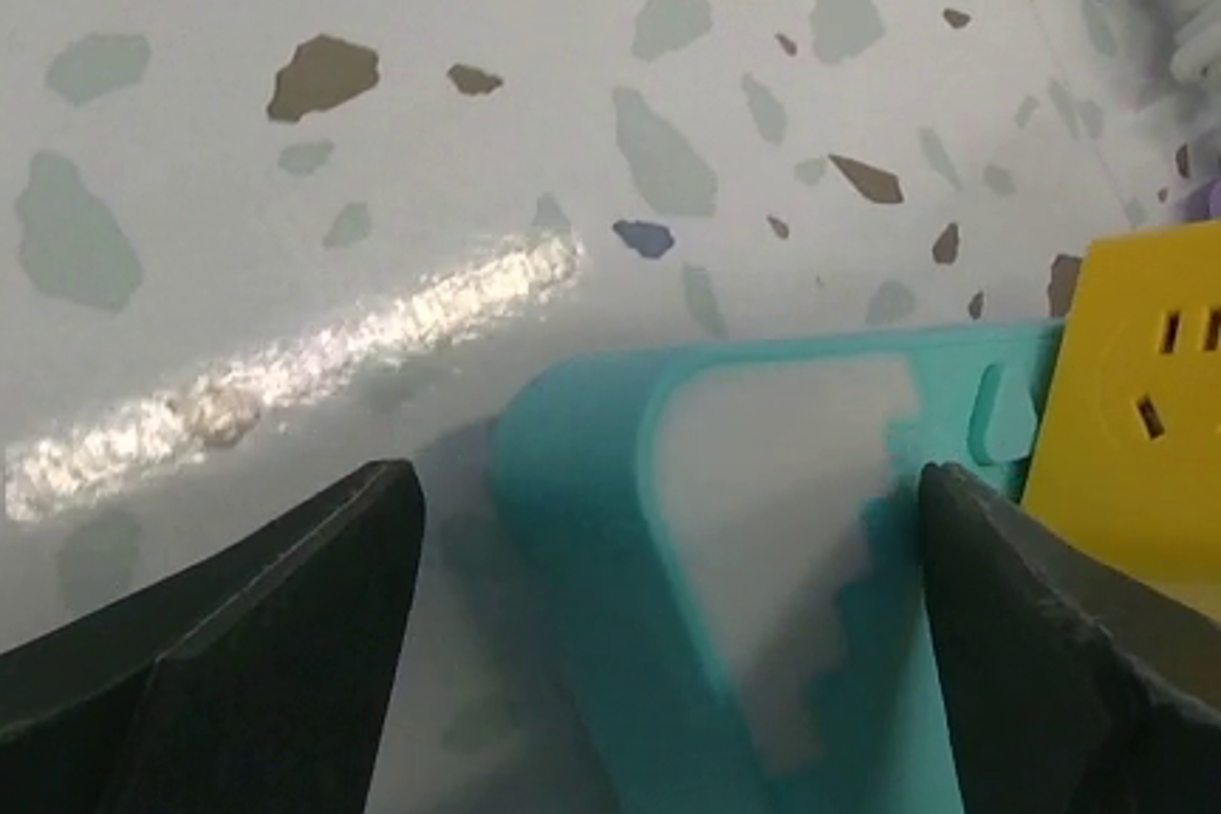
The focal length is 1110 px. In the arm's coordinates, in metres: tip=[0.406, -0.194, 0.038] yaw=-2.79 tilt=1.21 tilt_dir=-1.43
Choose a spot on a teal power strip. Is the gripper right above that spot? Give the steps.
Teal power strip: pixel (702, 498)
Going straight down, the gripper lands at: (663, 484)
Gap right in the image ≈ -0.007 m (measured parallel to the ground, though from here the point appears right of the landing spot)
Gap up in the image ≈ -0.005 m
Image right, in the arm's axes = (cos(yaw), sin(yaw)) = (cos(-2.79), sin(-2.79)) = (-0.939, -0.344)
Image up, in the arm's axes = (-sin(yaw), cos(yaw)) = (0.344, -0.939)
Move = gap right · image right + gap up · image up = -0.007 · (-0.939, -0.344) + (-0.005) · (0.344, -0.939) = (0.005, 0.007) m
New position = tip + move = (0.406, -0.194) + (0.005, 0.007) = (0.411, -0.187) m
Length of the move = √(0.005² + 0.007²) = 0.009 m
Lined up (within 0.02 m)? 0.009 < 0.02, so yes
